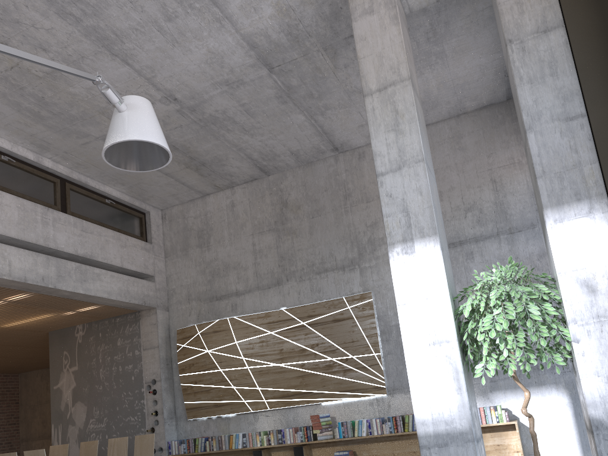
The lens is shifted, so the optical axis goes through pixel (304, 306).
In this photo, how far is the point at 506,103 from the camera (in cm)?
727

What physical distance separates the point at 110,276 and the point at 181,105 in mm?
2925

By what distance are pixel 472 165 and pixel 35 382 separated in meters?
13.1

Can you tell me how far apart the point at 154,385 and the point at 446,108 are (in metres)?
6.22

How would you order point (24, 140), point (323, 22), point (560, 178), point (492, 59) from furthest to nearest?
point (24, 140) → point (492, 59) → point (323, 22) → point (560, 178)

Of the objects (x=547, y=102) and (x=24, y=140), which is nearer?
(x=547, y=102)

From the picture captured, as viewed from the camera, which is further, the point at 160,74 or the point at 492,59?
the point at 492,59

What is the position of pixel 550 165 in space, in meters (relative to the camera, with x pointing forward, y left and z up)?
(3.72, -1.76, 1.01)

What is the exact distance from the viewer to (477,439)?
3.81 metres

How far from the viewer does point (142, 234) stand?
9.05 m

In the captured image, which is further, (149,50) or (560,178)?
(149,50)

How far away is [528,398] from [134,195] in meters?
7.15

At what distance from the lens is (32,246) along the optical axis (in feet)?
22.8

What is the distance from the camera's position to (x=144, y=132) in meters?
3.31

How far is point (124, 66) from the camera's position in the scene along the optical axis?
5659 millimetres

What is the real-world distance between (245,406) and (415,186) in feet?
16.7

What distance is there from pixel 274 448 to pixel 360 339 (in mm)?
2159

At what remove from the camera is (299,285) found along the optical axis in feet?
26.9

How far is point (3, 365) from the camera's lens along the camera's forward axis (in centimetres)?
1320

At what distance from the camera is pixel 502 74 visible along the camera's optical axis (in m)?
6.65

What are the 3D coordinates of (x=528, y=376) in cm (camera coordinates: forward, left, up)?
(417, -179, -56)

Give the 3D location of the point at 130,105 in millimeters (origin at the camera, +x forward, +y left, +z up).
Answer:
(3383, 1125, 1306)

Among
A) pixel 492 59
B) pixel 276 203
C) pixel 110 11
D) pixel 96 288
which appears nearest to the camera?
pixel 110 11
